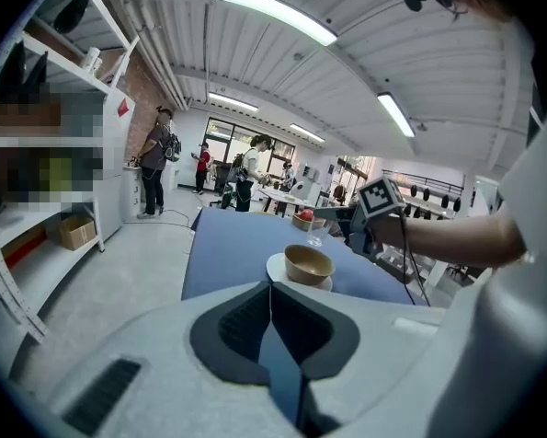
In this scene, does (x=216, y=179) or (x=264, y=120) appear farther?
(x=264, y=120)

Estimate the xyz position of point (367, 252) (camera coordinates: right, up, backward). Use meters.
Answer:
(0.196, -0.071, -0.258)

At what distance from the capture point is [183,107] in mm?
2961

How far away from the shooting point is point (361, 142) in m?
3.573

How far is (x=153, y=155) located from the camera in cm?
145.8

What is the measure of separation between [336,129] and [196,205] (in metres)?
4.165

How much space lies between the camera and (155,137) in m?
1.365

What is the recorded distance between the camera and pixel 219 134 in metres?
4.193

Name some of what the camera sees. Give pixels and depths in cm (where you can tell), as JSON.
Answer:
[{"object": "bowl", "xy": [308, 262], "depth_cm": 33.6}, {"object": "glass", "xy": [315, 240]}]

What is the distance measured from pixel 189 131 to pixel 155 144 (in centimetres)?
307.9

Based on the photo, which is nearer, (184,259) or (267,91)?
(184,259)

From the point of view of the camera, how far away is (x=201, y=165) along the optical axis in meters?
3.570

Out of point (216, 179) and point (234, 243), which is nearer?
point (234, 243)

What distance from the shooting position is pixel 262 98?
2488mm

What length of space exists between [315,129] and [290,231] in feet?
14.689

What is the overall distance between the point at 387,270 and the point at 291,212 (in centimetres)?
366.9

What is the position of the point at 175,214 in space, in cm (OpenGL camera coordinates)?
(-171.6, 6.3, -211.9)

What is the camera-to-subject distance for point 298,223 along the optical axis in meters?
0.669
